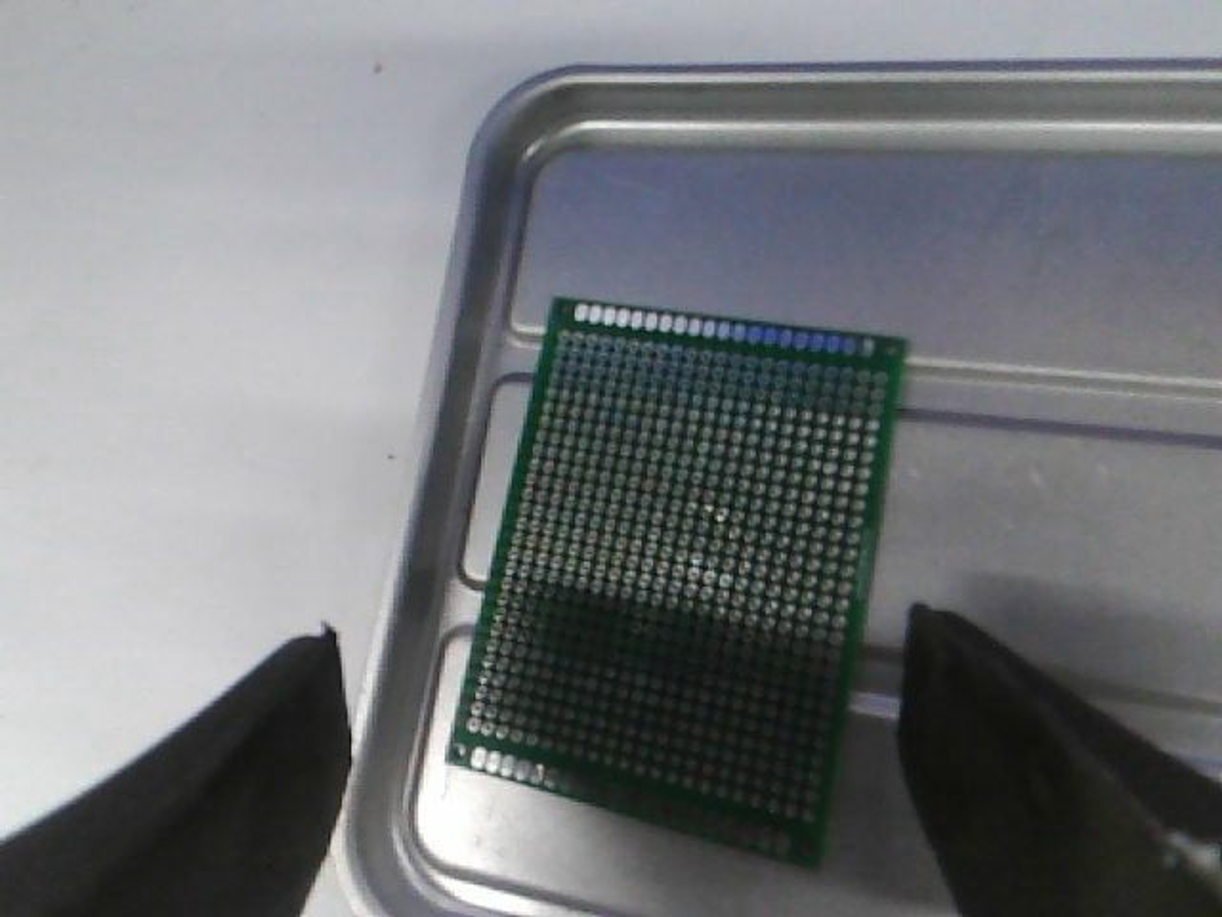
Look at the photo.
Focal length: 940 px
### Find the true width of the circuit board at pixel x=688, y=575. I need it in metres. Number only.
0.061

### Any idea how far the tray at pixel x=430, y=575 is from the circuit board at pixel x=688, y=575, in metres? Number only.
0.045

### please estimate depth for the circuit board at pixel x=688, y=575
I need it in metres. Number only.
0.151

